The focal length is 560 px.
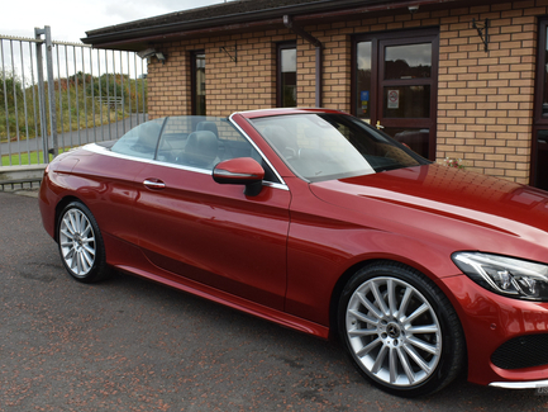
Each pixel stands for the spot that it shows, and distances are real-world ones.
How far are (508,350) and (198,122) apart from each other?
275cm

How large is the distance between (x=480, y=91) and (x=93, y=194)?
4.41 metres

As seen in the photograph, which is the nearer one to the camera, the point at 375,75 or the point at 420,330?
the point at 420,330

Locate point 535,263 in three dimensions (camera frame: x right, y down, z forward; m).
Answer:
(1.26, 0.27, 2.63)

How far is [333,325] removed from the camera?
325 centimetres

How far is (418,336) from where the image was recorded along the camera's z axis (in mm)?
2889

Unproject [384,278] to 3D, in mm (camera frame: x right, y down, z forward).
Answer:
(577, 378, 2922)

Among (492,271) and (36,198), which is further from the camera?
(36,198)

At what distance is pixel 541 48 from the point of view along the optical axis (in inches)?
239

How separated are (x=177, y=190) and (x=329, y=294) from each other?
1.46 metres

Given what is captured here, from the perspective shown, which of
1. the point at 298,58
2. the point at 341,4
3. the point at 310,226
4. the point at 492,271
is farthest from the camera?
the point at 298,58

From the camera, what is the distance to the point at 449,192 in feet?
10.8

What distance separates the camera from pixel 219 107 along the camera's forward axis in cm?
927

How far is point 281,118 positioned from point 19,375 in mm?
2299

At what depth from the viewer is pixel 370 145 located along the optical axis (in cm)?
412

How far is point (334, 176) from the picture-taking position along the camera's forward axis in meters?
3.54

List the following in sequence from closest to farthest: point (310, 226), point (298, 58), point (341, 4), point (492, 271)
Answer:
point (492, 271) → point (310, 226) → point (341, 4) → point (298, 58)

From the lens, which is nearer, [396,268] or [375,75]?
[396,268]

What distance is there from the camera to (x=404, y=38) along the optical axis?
706 cm

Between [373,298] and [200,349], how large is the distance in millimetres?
1246

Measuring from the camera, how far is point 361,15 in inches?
276

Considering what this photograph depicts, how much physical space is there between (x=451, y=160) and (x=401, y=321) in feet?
13.6

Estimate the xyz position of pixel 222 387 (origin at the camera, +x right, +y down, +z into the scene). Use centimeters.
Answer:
(-28, 100, 314)
